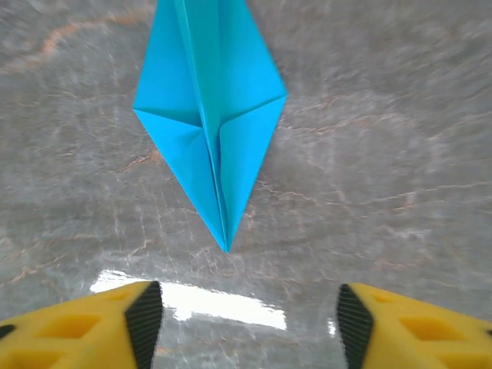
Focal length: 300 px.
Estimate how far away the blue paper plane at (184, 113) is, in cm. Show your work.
Real size ≈ 9.6 cm
Edges: (135, 102), (272, 134)
Apparent size = √((272 − 135)² + (134 − 102)²) = 141 px
Depth = focal length × real size / apparent size = 300 × 9.6 / 141 = 20.4 cm
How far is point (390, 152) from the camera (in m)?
0.227
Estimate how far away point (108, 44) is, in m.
0.221
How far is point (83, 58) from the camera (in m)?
0.223
